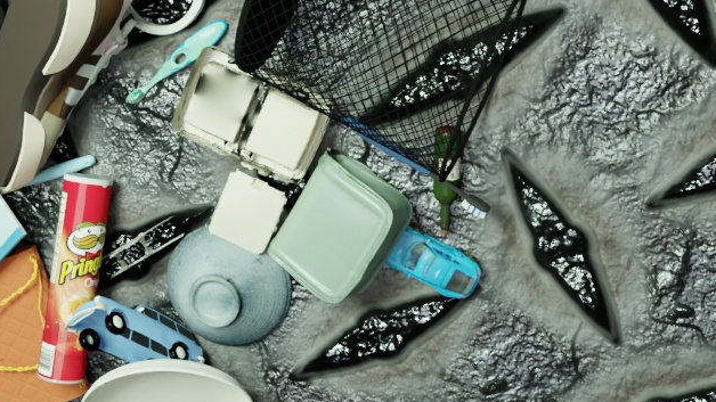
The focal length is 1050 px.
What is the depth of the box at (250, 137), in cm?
104.2
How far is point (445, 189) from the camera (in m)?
1.00
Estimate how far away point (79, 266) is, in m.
1.07
